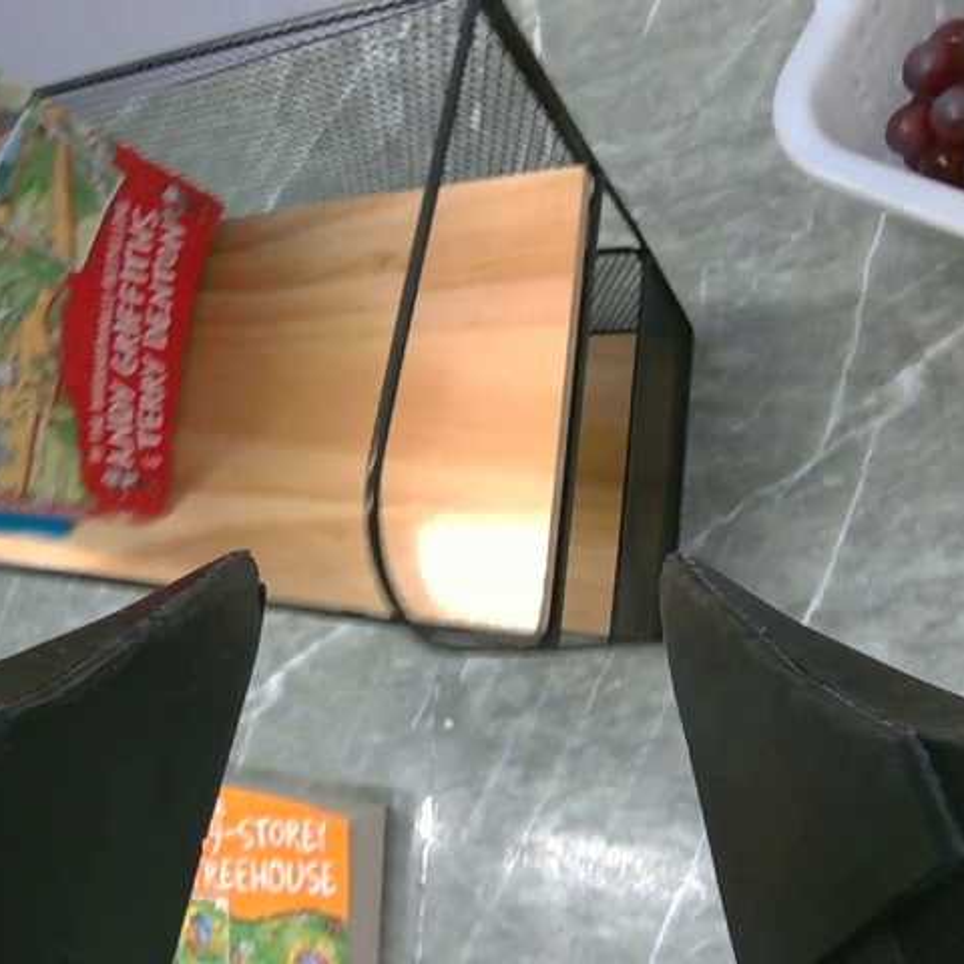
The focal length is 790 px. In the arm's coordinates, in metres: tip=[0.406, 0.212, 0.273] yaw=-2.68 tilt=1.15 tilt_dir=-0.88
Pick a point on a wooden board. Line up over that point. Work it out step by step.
Wooden board: pixel (298, 306)
Spot straight below the gripper: (722, 622)
Offset right in the picture ≈ -0.117 m
Offset up in the picture ≈ 0.114 m
Picture right, in the arm's axes = (cos(yaw), sin(yaw)) = (cos(-2.68), sin(-2.68)) = (-0.895, -0.445)
Picture up, in the arm's axes = (-sin(yaw), cos(yaw)) = (0.445, -0.895)
Move = offset right × picture right + offset up × picture up = -0.117 × (-0.895, -0.445) + 0.114 × (0.445, -0.895) = (0.155, -0.050) m
Goal = tip + move = (0.406, 0.212) + (0.155, -0.050) = (0.561, 0.162) m
Distance to move = √(0.155² + (-0.050)²) = 0.163 m
Already lined up (within 0.02 m)? 0.163 ≥ 0.02, so no
